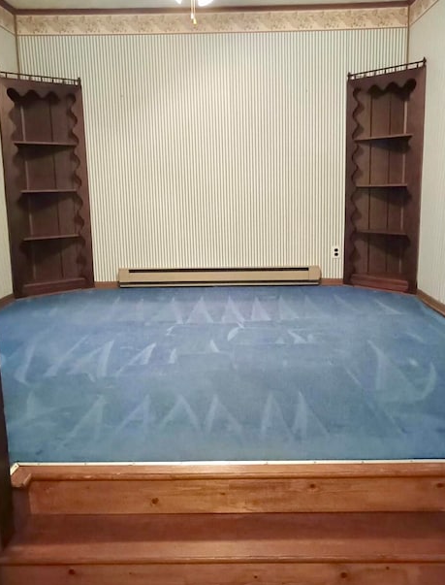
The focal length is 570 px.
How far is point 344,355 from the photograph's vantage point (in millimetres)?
3200

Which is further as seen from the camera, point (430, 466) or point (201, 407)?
point (201, 407)

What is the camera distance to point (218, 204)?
5.49 meters

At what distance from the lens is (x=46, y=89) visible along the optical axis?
5146 mm

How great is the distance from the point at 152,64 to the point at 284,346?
127 inches

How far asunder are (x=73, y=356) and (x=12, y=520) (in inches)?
56.0

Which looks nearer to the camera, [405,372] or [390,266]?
[405,372]

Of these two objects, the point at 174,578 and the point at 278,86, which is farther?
the point at 278,86

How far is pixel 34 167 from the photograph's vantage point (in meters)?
5.32

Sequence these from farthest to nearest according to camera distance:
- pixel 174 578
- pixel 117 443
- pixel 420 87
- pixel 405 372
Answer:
pixel 420 87 > pixel 405 372 > pixel 117 443 > pixel 174 578

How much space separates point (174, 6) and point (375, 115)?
2048 mm

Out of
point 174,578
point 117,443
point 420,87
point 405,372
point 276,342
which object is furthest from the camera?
point 420,87

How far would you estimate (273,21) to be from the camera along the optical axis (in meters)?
5.18

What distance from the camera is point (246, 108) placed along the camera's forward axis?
532cm

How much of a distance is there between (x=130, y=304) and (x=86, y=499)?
2.84 meters

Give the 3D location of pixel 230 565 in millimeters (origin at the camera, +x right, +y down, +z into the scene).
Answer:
(25, 876, 1823)

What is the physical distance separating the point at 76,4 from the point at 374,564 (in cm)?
501

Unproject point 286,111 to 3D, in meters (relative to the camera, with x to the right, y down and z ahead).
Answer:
(0.59, -1.68, 5.30)

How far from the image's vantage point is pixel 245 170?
5426 mm

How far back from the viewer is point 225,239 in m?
5.54

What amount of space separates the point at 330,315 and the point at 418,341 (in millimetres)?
840

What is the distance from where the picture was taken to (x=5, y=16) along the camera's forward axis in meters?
5.01

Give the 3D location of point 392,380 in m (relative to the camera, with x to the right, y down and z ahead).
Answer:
(0.84, 0.44, 2.80)
